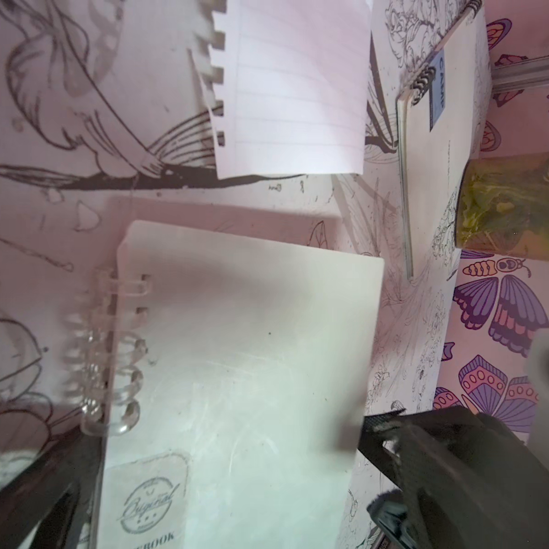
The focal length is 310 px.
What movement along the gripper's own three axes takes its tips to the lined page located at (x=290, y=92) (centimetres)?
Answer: 1.8cm right; 9.2cm up; 9.1cm forward
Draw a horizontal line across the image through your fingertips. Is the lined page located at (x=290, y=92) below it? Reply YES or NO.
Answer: NO
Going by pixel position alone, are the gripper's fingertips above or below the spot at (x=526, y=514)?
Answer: above
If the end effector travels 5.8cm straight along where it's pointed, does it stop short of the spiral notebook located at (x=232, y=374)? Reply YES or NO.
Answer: NO
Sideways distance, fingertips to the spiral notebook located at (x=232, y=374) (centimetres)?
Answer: 0.7cm left
